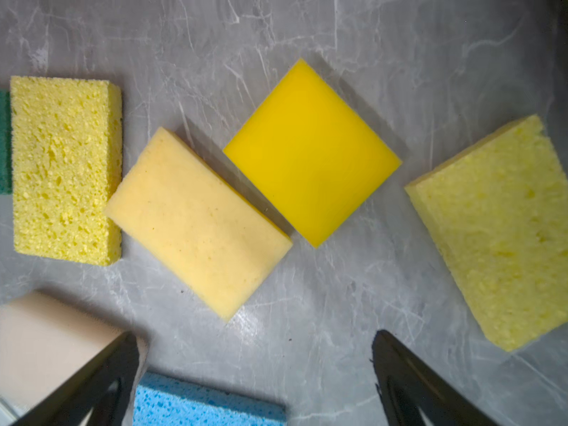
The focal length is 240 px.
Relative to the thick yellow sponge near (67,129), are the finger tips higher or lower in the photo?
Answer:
In the photo, the finger tips appear lower than the thick yellow sponge near (67,129).
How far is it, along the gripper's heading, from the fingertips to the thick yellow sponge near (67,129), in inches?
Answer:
Close to 4.4in.
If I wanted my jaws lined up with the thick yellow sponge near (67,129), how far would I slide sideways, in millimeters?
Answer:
Should be 135mm left.
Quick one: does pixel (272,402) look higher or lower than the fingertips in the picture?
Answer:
Pixel (272,402) is lower in the picture.
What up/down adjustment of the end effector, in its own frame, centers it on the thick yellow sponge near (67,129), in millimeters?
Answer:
The gripper should go 59mm up.
